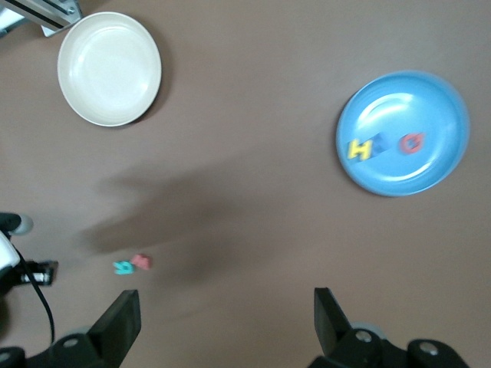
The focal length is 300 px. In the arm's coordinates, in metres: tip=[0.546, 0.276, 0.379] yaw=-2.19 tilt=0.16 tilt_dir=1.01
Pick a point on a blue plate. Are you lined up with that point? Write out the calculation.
Blue plate: at (406, 172)
Spot straight below the gripper: (273, 191)
Gap right in the image ≈ 0.226 m
Gap up in the image ≈ 0.037 m
Image right, in the arm's axes = (cos(yaw), sin(yaw)) = (cos(-2.19), sin(-2.19)) = (-0.580, -0.814)
Image up, in the arm's axes = (-sin(yaw), cos(yaw)) = (0.814, -0.580)
Move = gap right × image right + gap up × image up = 0.226 × (-0.580, -0.814) + 0.037 × (0.814, -0.580) = (-0.101, -0.205) m
Target = tip + move = (0.546, 0.276) + (-0.101, -0.205) = (0.445, 0.071) m
Length of the move = √((-0.101)² + (-0.205)²) = 0.229 m
Lined up (within 0.02 m)? 0.229 ≥ 0.02, so no
